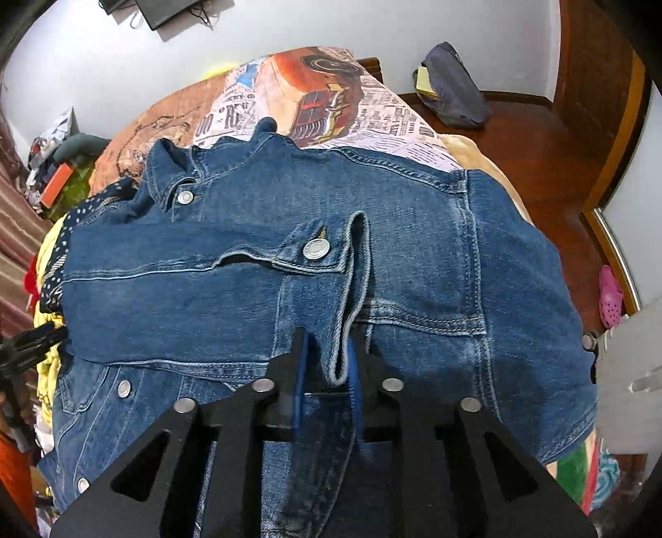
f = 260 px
What's the distance from my viewpoint to the point at (415, 404)?
Answer:
Approx. 2.7 inches
What is the distance between the camera and the point at (376, 147)?
Answer:
Approx. 9.6 inches
How far from the point at (376, 147) is the point at (176, 223)?
Answer:
Approx. 8.9 inches
What depth would a depth sensor at the camera report for the point at (168, 127)?
Answer:
Approx. 18.7 inches
Which is nearer to us in this shot, the point at (341, 373) or the point at (494, 126)?
Answer:
The point at (341, 373)
